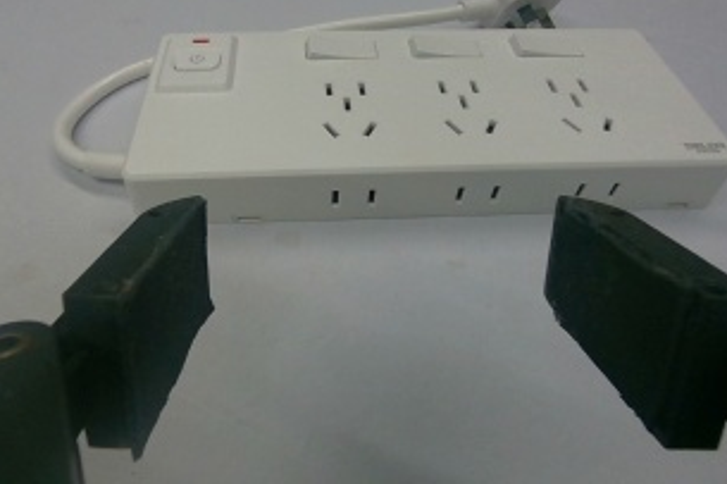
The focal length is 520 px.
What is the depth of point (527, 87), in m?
0.20
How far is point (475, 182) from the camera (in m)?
0.17
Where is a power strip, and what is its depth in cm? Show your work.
Location: (332, 125)
Edge pixels: (138, 129), (707, 116)
Apparent span = sqrt((707 - 138)^2 + (129 - 116)^2) = 569 px
Physical span: about 20.9 cm
Depth = focal length * physical span / apparent span = 520 * 20.9 / 569 = 19.1 cm
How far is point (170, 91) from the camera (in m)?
0.19
